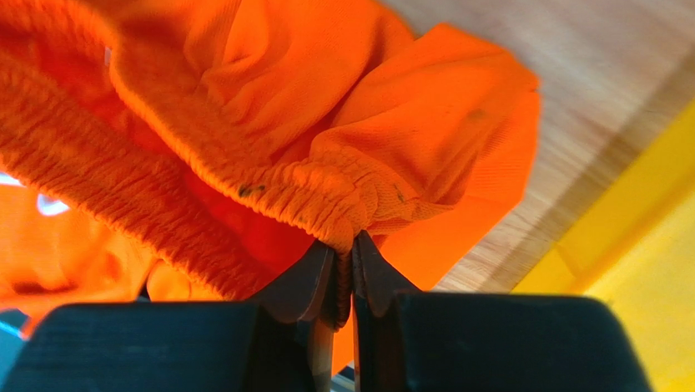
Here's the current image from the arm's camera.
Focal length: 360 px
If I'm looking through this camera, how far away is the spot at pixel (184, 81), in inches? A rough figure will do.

8 in

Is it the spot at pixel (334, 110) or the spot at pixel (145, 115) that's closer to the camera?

the spot at pixel (145, 115)

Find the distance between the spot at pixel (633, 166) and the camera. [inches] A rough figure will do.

8 in

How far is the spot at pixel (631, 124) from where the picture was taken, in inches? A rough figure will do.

8 in

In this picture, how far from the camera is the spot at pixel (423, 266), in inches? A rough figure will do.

9 in

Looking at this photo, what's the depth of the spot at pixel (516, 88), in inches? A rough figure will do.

7 in

